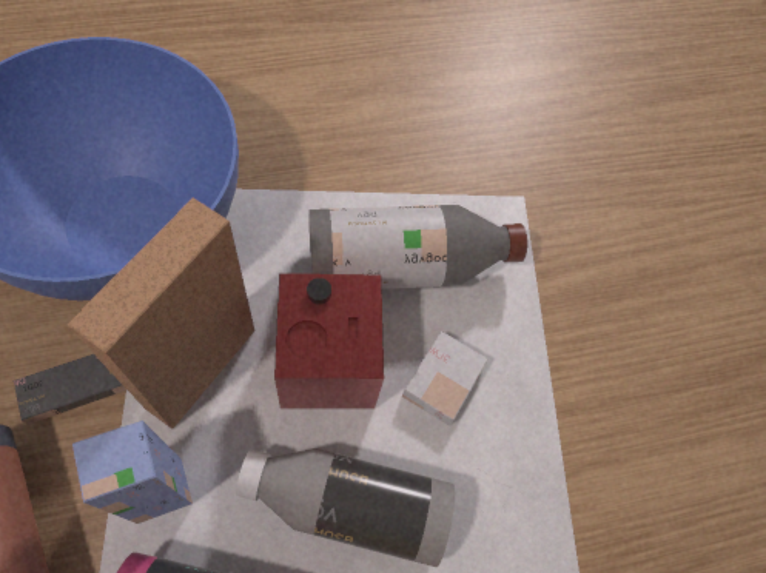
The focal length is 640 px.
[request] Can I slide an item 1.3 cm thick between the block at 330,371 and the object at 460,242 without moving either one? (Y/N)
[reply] N
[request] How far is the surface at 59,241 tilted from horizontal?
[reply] 35 degrees
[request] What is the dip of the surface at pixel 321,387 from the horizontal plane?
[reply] 90 degrees
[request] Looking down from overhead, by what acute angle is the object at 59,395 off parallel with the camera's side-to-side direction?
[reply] 23 degrees
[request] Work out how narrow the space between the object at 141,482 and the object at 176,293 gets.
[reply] 2.2 cm
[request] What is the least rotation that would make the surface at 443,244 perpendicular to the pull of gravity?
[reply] 27 degrees
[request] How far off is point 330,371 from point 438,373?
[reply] 9.8 cm
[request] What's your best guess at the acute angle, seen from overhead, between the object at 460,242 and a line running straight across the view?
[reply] 6 degrees
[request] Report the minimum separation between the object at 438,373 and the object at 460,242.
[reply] 3.5 cm
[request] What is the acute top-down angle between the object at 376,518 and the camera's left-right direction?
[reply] 13 degrees
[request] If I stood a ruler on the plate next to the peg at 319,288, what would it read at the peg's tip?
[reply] 0.7 cm
